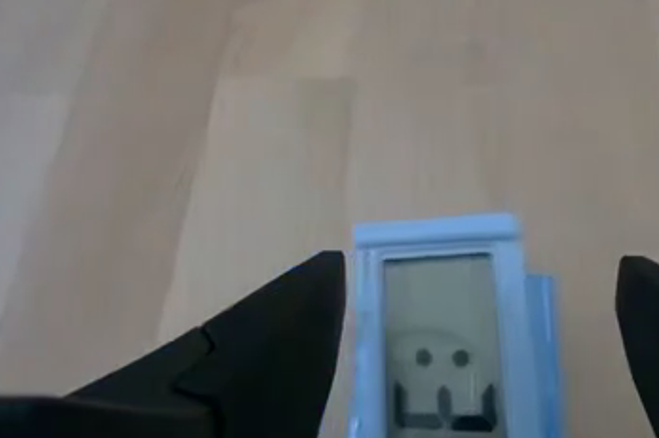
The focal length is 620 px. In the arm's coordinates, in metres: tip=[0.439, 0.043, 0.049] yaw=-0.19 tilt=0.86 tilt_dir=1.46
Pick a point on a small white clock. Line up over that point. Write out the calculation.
Small white clock: pixel (451, 366)
Spot straight below the gripper: (479, 300)
Error right in the image ≈ -0.006 m
Error up in the image ≈ -0.012 m
Image right, in the arm's axes = (cos(yaw), sin(yaw)) = (cos(-0.19), sin(-0.19)) = (0.982, -0.189)
Image up, in the arm's axes = (-sin(yaw), cos(yaw)) = (0.189, 0.982)
Move = error right * image right + error up * image up = -0.006 * (0.982, -0.189) + (-0.012) * (0.189, 0.982) = (-0.008, -0.011) m
Goal = tip + move = (0.439, 0.043) + (-0.008, -0.011) = (0.431, 0.032) m
Distance to move = sqrt((-0.008)^2 + (-0.011)^2) = 0.014 m
Lined up to begin with (within 0.02 m)? 0.014 < 0.02, so yes
